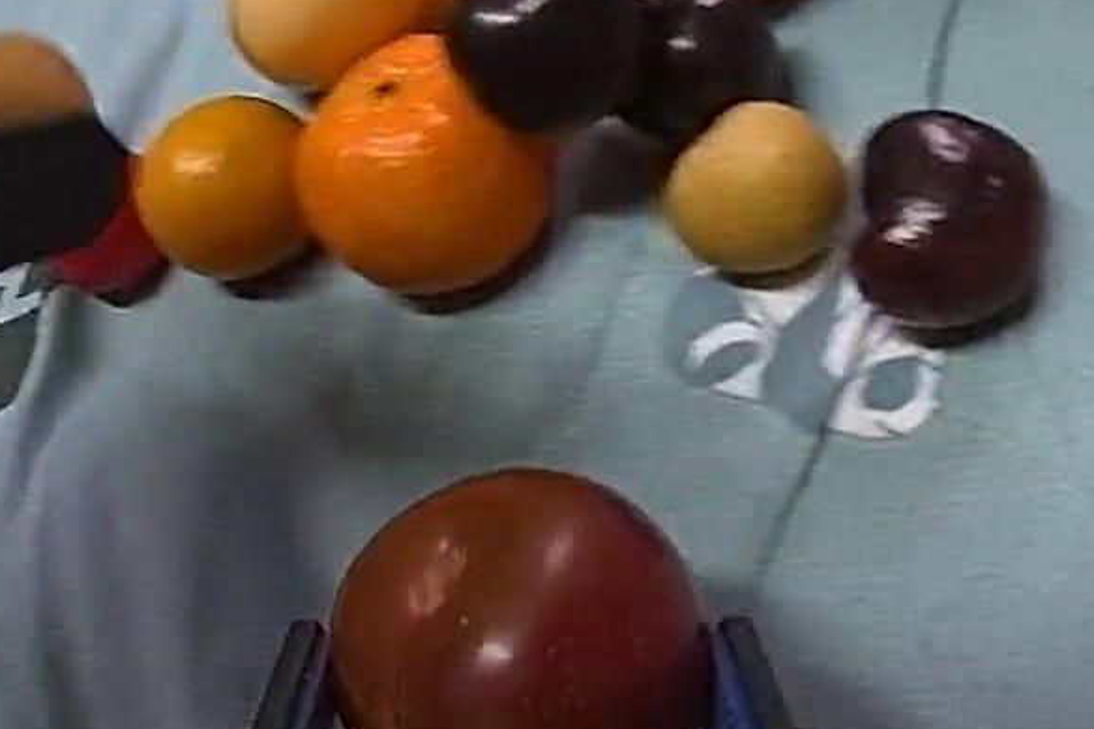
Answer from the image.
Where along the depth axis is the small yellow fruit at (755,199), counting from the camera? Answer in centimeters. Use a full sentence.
From where the picture was taken, the small yellow fruit at (755,199) is about 16.8 cm away.

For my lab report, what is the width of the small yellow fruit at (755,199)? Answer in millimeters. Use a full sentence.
The span of the small yellow fruit at (755,199) from edge to edge is 27 mm.

